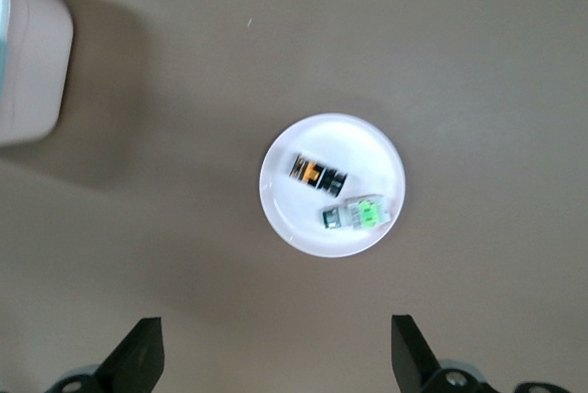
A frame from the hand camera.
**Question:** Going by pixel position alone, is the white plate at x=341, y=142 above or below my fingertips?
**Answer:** Above.

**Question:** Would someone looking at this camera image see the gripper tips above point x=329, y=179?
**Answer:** No.

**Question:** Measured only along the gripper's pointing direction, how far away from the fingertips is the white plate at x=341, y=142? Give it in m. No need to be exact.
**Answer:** 0.34 m.

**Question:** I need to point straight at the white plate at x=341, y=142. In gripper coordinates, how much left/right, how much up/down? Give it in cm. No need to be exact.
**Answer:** Right: 6 cm; up: 7 cm.

